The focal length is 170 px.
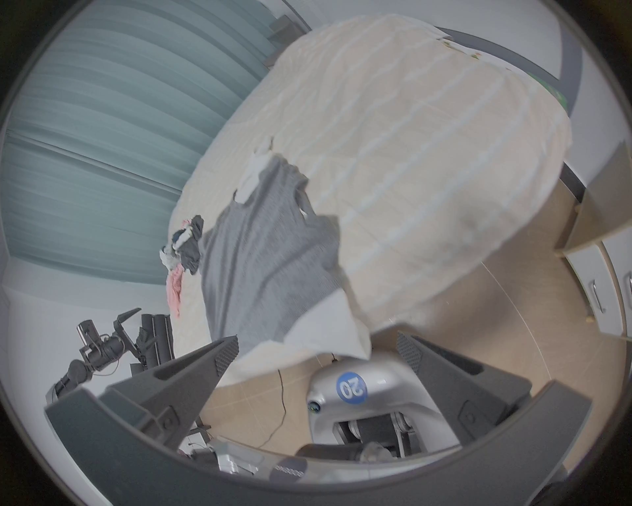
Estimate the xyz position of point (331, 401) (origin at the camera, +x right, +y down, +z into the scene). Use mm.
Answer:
(48, 441, 406)

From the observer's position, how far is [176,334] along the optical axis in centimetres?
78.4

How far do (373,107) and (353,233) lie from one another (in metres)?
0.28

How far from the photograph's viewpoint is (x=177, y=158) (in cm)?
112.2

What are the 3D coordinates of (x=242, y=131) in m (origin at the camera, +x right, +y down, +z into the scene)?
(-0.366, -0.608, 0.699)

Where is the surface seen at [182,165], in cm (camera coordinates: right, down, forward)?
(-121.2, -79.3, 119.9)

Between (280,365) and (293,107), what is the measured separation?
768 millimetres

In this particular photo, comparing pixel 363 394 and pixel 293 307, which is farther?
pixel 363 394

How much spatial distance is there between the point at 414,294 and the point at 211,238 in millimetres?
639

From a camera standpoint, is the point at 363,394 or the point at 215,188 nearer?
the point at 363,394

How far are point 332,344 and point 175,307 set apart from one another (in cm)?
97.1

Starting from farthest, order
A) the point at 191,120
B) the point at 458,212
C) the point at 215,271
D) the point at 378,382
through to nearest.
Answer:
1. the point at 191,120
2. the point at 215,271
3. the point at 378,382
4. the point at 458,212

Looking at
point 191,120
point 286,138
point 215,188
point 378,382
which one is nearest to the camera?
point 378,382

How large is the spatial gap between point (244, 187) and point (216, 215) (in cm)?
24.2

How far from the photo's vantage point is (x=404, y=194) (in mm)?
245

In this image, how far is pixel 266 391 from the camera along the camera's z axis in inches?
34.29

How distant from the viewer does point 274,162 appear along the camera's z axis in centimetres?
40.7

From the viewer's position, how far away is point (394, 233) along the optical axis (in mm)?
251

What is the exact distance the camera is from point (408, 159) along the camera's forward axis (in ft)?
0.79

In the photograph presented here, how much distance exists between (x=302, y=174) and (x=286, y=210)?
95 mm

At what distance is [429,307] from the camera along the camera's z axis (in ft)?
1.72

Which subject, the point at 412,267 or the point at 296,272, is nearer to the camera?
the point at 412,267

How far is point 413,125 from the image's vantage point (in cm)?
23.8
